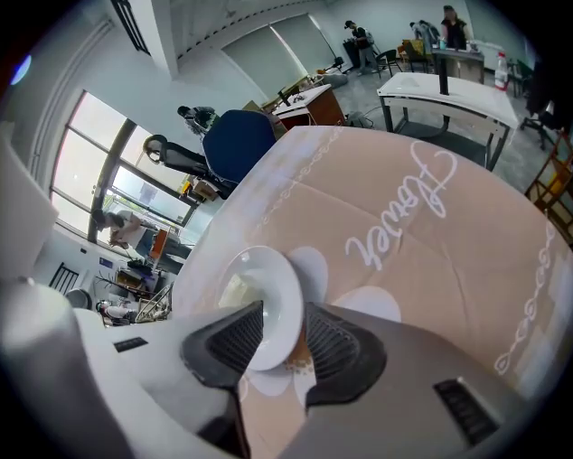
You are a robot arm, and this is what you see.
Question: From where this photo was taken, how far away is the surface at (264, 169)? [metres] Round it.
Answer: The surface at (264, 169) sits 0.29 metres from the camera.

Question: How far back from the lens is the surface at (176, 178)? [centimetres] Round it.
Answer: The surface at (176, 178) sits 276 centimetres from the camera.

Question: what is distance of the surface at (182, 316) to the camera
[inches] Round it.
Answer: The surface at (182, 316) has a depth from the camera of 10 inches.

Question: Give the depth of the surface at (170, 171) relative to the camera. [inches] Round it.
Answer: Relative to the camera, the surface at (170, 171) sits at a depth of 102 inches.

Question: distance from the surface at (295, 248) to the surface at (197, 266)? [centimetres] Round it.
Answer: Measured point to point, the surface at (295, 248) and the surface at (197, 266) are 28 centimetres apart.

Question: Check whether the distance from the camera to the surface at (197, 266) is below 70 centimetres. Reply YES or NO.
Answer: YES

